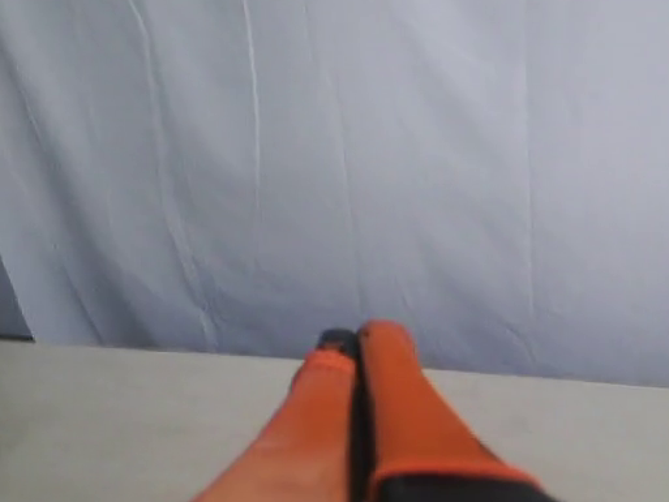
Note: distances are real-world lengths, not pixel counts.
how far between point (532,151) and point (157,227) Roughly 58.6 cm in a straight line.
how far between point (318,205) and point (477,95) Roughly 27.7 cm in a straight line.
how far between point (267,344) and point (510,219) Roughly 44.1 cm in a straight line.
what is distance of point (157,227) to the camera The camera is 103.2 cm from point (157,227).
